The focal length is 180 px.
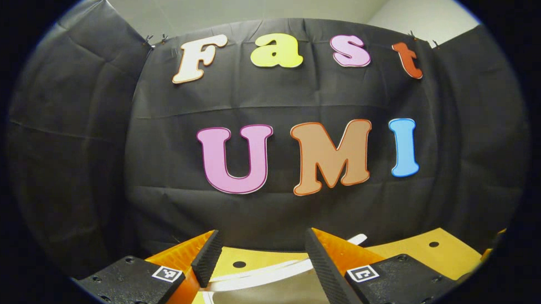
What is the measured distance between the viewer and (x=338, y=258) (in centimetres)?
8.7

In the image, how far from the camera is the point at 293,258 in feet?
1.952

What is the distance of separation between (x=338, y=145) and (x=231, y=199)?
476 mm

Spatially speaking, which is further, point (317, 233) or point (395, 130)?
point (395, 130)

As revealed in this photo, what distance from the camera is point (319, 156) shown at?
0.621 metres

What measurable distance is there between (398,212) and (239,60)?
104.0 centimetres

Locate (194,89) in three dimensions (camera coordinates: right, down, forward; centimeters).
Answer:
(-32.4, -30.1, 65.7)

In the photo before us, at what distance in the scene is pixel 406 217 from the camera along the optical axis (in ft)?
1.894

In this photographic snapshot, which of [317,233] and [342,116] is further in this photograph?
[342,116]

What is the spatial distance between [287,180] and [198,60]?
72.0 cm

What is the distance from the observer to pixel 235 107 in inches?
25.43

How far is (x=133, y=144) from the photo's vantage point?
0.656m

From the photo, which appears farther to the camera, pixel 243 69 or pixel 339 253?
pixel 243 69

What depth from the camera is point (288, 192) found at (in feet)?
2.112

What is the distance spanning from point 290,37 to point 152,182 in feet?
3.245

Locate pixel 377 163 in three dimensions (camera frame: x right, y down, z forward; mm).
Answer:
(437, 54, 621)

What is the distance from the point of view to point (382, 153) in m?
0.614

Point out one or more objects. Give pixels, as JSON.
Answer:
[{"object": "garbage bin", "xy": [266, 301]}]
